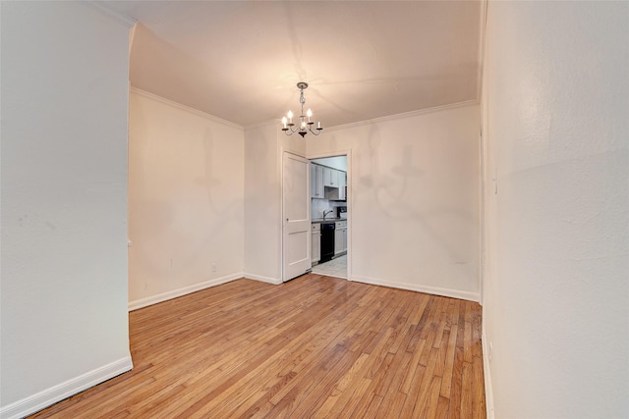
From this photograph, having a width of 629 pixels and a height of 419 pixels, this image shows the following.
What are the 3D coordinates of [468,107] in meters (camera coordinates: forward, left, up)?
(3.36, -1.99, 1.32)

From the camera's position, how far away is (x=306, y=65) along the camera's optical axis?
2.49 meters

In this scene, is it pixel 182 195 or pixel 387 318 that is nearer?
pixel 387 318

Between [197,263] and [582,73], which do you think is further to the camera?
[197,263]

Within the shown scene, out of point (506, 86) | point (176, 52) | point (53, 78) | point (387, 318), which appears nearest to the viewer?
point (506, 86)

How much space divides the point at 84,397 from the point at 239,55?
9.20 ft

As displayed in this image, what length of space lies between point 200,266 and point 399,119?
361 centimetres

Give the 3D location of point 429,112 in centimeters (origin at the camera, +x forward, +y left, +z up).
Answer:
(359, -160, 134)

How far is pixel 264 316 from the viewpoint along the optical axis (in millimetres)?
2859

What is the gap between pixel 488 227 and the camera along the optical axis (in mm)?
1914

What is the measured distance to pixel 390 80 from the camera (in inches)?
111

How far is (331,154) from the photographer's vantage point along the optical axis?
4.44m

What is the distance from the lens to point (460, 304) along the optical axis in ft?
10.5

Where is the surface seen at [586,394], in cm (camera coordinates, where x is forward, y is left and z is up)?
(39, -40, -28)

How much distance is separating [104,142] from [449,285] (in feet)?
13.0

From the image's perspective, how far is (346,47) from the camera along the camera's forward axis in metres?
2.24

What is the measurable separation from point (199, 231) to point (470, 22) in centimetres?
377

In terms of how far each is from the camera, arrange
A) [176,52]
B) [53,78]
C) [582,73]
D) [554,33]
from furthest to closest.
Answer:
[176,52] > [53,78] > [554,33] > [582,73]

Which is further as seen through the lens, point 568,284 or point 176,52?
point 176,52

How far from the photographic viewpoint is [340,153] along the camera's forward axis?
4.33 metres

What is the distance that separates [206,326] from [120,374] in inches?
32.1

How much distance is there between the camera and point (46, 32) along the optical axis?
5.30ft

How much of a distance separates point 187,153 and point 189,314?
210 cm
